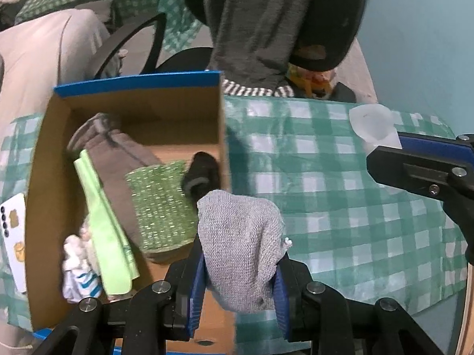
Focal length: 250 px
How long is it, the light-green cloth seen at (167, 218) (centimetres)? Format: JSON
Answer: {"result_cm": 10.5}
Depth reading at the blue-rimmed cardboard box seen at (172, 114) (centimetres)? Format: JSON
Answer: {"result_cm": 33.0}
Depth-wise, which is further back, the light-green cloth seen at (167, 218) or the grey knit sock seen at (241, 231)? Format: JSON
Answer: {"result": "light-green cloth"}
